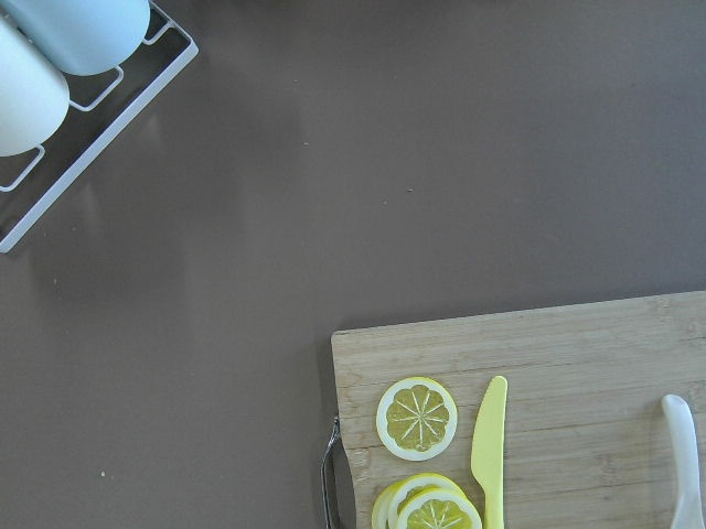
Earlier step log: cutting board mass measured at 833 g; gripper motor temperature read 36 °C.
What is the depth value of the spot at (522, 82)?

About 410 mm

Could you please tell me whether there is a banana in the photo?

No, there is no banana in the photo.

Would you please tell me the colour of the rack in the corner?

White

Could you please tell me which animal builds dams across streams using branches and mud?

Beavers build dams across streams using branches and mud.

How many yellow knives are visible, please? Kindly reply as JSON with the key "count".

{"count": 1}

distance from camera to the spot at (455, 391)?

About 373 mm

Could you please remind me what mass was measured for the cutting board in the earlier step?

The cutting board's mass was measured at 833 g.

